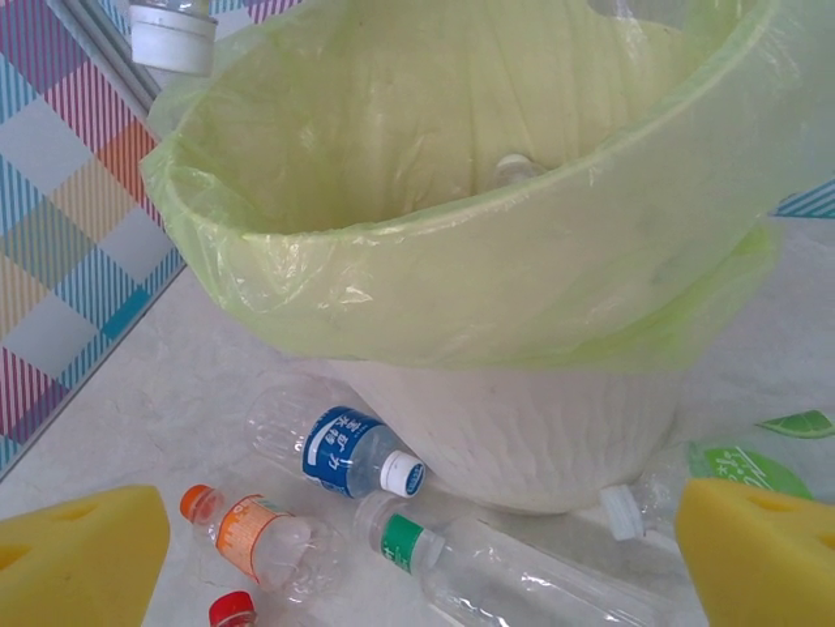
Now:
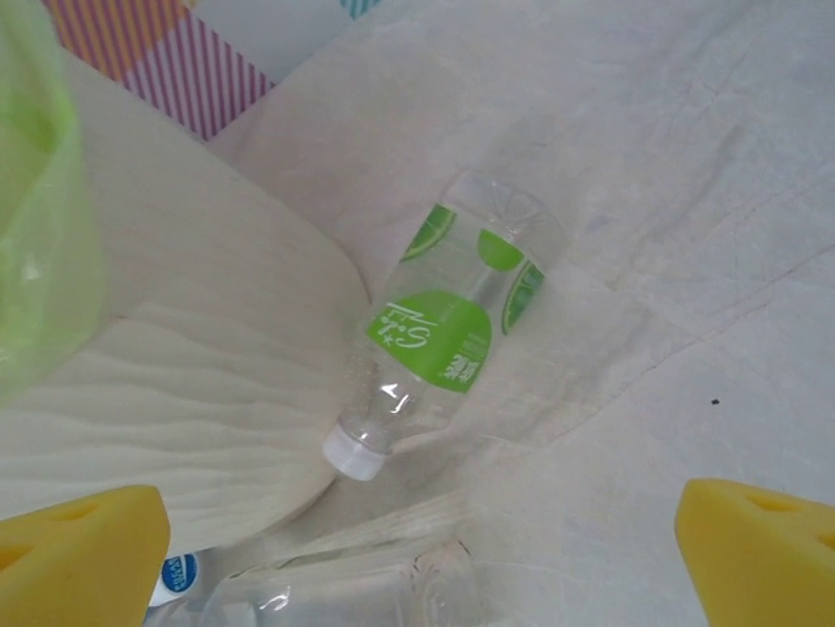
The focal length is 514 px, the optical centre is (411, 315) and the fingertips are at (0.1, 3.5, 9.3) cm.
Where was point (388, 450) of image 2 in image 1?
[644, 532]
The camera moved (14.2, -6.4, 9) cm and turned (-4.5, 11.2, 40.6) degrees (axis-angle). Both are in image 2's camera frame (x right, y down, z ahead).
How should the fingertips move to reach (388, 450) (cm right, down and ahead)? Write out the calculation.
Same point in image 1: (644, 532)
Lens distortion: small
With the camera's turn undone = (644, 532) rotated by (4.5, -11.2, -40.6) degrees = (597, 323)
Disparity in x = 597 − 388 = 209 px
Pixels from centre = 597 − 411 = 186 px
Depth = (focal length × move right − pixels from centre × move ahead) / disparity = (514 × 14.2 − 186 × 9) / 209 = (7298.8 − 1674) / 209 = 5624.8 / 209 = 26.9 cm
Right of the camera = (x − centre x) × depth / focal length = (388 − 411) × 26.9 / 514 = -1.2 cm
Down from the camera = (y − centre y) × depth / focal length = (450 − 315) × 26.9 / 514 = 7.1 cm
From the fingertips = (right, down, depth) − fingertips = (-1.2, 7.1, 26.9) − (0.1, 3.5, 9.3) = (-1.3, 3.6, 17.6) cm
Would closing now pinch that exact spot? no
